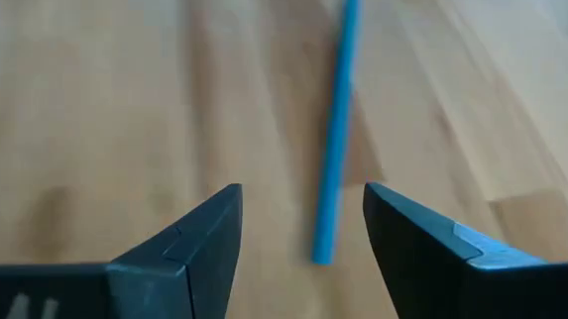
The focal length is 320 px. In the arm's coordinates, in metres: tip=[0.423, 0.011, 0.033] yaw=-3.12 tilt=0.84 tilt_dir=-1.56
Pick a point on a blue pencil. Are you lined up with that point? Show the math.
Blue pencil: pixel (342, 91)
Where the gripper would land, going straight down: (300, 222)
Gap right in the image ≈ 0.024 m
Gap up in the image ≈ 0.068 m
Image right, in the arm's axes = (cos(yaw), sin(yaw)) = (cos(-3.12), sin(-3.12)) = (-1.000, -0.022)
Image up, in the arm's axes = (-sin(yaw), cos(yaw)) = (0.022, -1.000)
Move = gap right * image right + gap up * image up = 0.024 * (-1.000, -0.022) + 0.068 * (0.022, -1.000) = (-0.023, -0.069) m
Target = tip + move = (0.423, 0.011) + (-0.023, -0.069) = (0.400, -0.058) m
Distance to move = sqrt((-0.023)^2 + (-0.069)^2) = 0.073 m
Lined up (within 0.02 m)? 0.073 >= 0.02, so no
